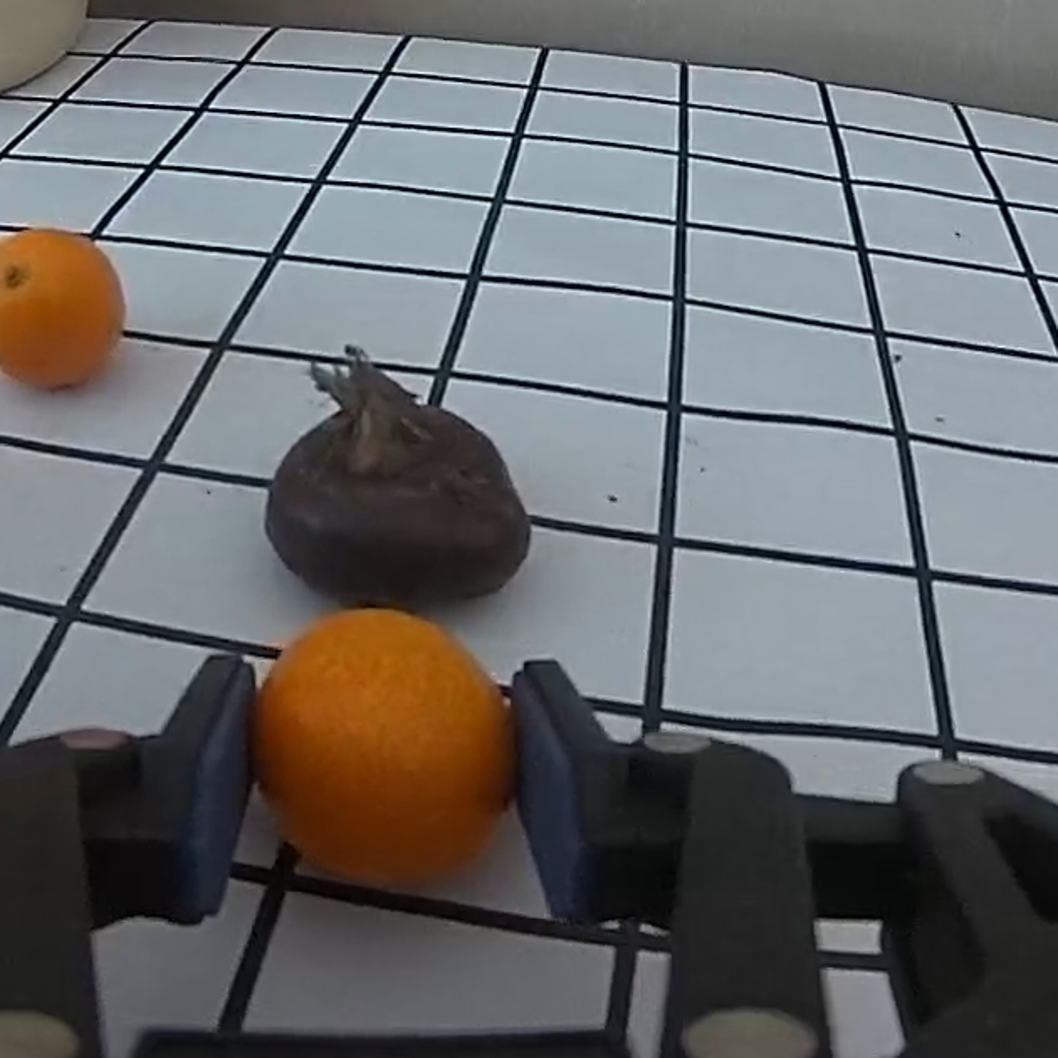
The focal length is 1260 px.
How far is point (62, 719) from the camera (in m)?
0.18
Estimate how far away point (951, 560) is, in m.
0.21
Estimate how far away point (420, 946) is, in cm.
15.3
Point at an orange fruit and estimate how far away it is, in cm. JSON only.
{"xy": [380, 744], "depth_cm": 12.5}
